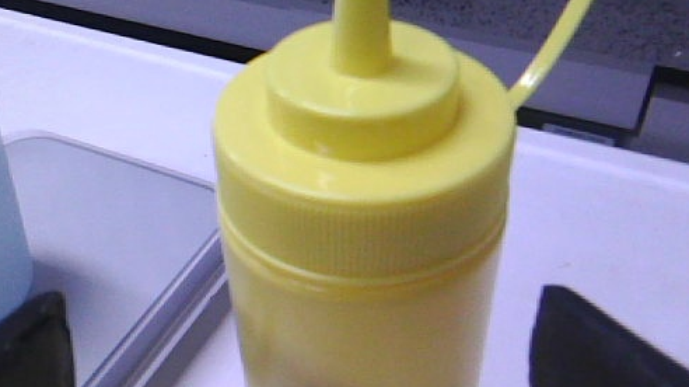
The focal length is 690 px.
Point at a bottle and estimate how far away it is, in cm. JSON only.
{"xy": [362, 254], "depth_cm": 12.9}
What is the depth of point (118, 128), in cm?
42.6
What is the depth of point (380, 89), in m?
0.128
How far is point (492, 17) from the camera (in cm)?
37.2
